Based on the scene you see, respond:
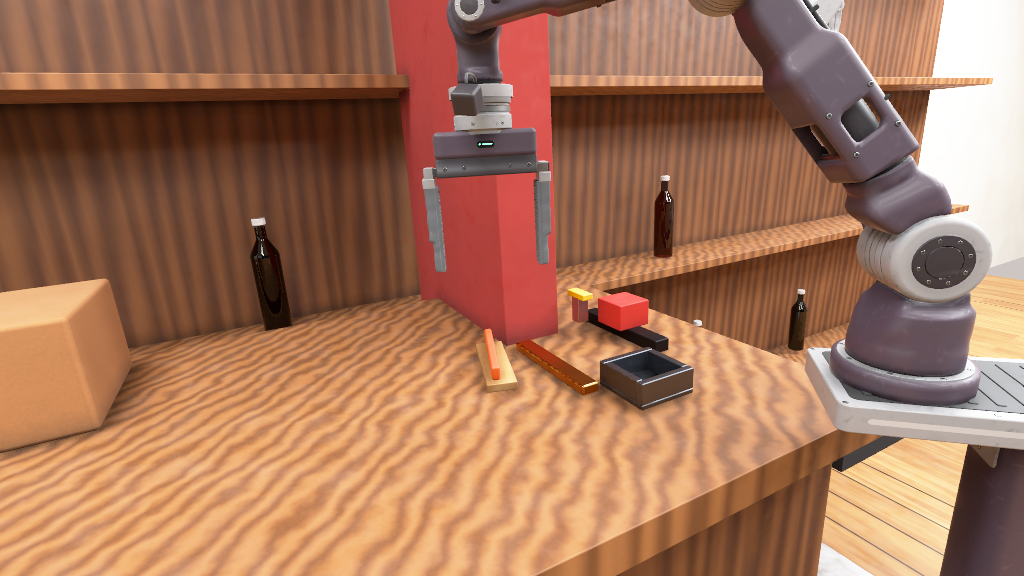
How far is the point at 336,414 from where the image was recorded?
77.1cm

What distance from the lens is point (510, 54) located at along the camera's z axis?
0.867 meters

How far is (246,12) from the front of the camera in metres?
1.259

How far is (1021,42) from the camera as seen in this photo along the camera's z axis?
373.6cm

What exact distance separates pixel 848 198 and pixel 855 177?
0.053 m

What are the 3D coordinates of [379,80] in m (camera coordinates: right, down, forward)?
(-0.312, -0.488, 1.201)

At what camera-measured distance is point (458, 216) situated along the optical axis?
1.098 metres

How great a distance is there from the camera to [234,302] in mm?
1388

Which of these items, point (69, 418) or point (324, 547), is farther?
point (69, 418)

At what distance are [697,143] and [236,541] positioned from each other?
200.5 cm

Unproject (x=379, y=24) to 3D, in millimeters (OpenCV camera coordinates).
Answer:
(-364, -724, 1403)

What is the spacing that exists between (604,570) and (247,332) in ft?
3.892

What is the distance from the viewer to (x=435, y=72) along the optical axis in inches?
42.12

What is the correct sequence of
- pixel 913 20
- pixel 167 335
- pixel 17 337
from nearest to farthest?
pixel 17 337
pixel 167 335
pixel 913 20

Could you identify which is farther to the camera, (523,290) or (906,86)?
(906,86)

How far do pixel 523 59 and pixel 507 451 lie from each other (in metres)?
0.644

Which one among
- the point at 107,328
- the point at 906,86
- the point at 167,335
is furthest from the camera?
the point at 906,86

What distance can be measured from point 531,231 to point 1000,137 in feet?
15.882

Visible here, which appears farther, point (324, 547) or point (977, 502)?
point (977, 502)

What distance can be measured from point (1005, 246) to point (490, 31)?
18.814ft

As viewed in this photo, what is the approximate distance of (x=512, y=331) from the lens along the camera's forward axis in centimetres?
99.1

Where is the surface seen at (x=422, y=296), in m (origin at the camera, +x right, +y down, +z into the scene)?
(-0.256, 0.024, 1.460)

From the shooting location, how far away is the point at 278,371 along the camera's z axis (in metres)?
0.937
